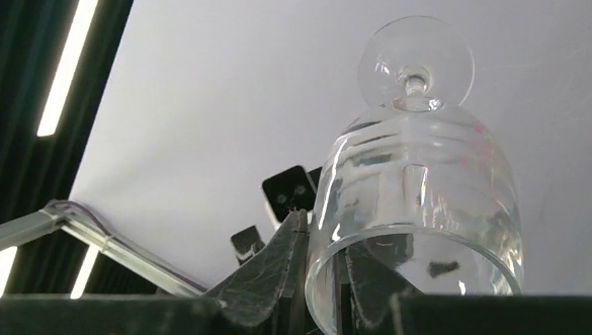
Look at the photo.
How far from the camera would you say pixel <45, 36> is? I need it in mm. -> 2009 millimetres
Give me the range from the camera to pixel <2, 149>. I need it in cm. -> 213.8 centimetres
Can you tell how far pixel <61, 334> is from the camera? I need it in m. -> 0.034 metres
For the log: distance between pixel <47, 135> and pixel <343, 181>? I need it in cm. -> 255.6 centimetres
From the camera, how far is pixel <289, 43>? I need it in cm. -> 66.1 centimetres
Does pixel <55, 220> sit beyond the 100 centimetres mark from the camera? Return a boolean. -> False
